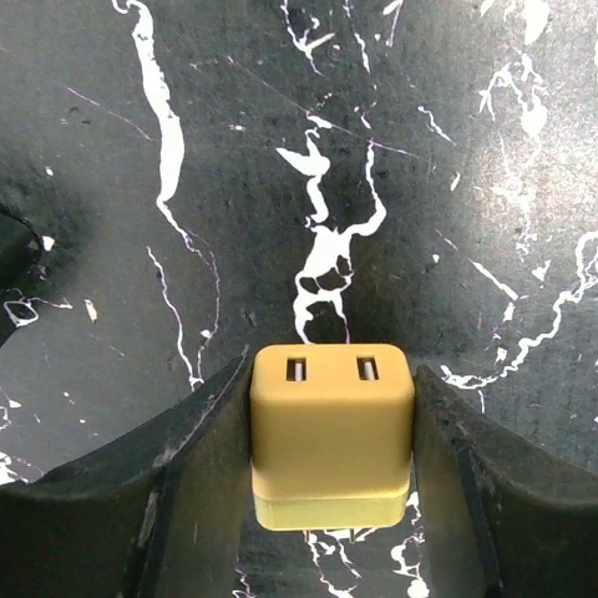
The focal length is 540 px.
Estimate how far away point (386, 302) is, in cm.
15.9
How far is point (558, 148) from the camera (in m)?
0.134
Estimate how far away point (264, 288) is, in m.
0.160
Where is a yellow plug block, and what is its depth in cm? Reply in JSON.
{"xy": [333, 391], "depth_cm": 12.8}
